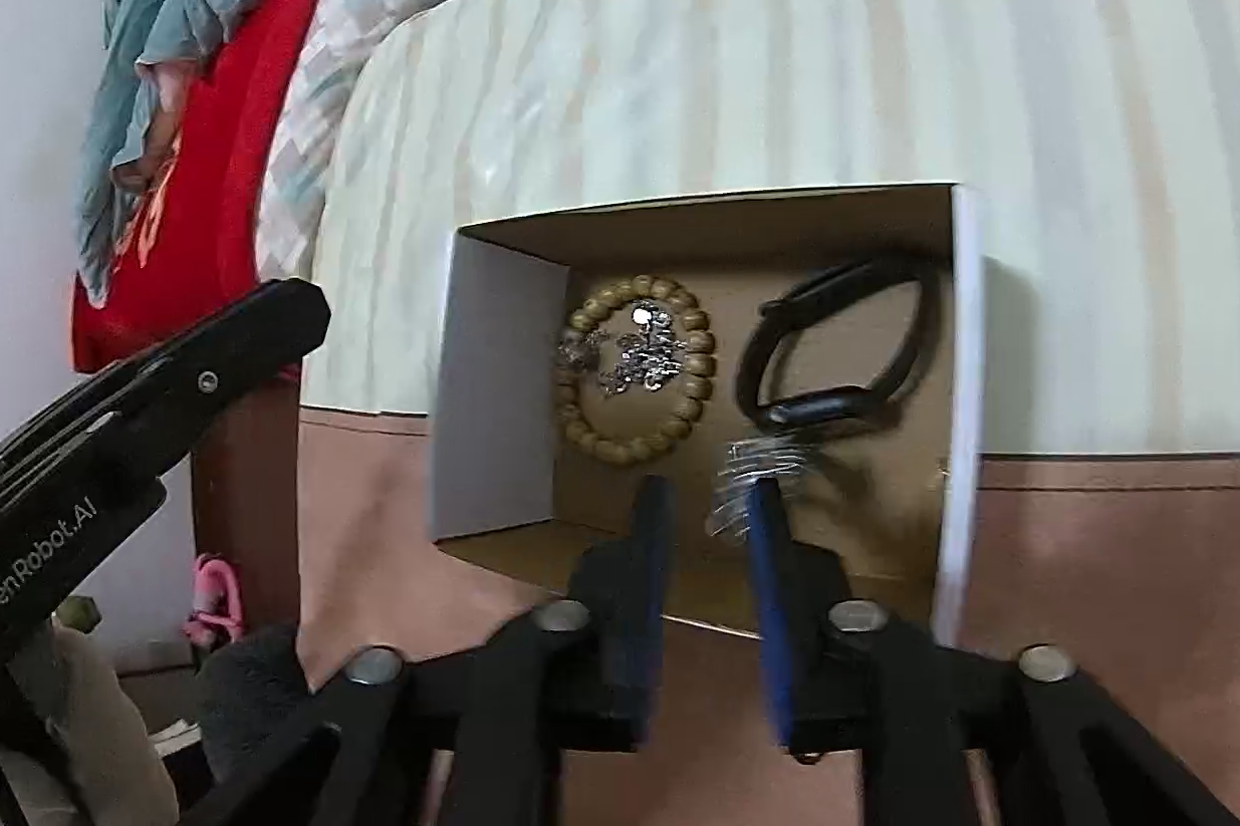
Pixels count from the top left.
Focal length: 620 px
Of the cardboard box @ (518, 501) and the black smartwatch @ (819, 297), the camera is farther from the cardboard box.
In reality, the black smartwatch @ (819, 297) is 64 millimetres wide.
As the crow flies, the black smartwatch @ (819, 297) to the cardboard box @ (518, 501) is 149 millimetres.
